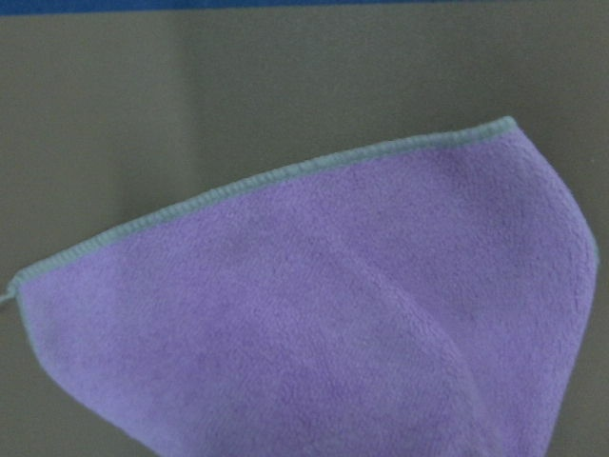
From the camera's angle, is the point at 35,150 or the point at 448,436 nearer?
the point at 448,436

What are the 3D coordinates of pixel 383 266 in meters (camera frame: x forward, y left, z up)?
(0.169, -0.030, -0.015)

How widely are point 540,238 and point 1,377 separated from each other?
235 mm

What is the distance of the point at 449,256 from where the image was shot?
0.168 metres

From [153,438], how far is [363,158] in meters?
0.131

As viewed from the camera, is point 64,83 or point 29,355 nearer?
point 64,83

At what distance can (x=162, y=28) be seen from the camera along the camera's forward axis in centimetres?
16.8

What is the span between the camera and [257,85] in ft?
0.557

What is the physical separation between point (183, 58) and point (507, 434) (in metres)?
0.190

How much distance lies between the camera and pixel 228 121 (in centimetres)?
17.3

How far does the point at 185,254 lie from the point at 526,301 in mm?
132

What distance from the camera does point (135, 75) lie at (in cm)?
17.2

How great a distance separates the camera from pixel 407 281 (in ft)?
0.551

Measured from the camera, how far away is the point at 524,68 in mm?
163

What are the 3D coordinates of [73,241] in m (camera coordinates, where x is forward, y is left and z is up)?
(0.184, 0.097, -0.006)

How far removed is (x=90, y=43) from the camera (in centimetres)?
17.0

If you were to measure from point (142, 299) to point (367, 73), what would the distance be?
0.124 metres

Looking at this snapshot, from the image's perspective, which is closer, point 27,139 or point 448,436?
point 448,436

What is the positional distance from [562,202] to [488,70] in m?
0.055

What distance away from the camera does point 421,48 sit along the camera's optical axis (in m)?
0.164

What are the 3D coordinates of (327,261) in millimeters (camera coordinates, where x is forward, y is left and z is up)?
(169, -9, -13)
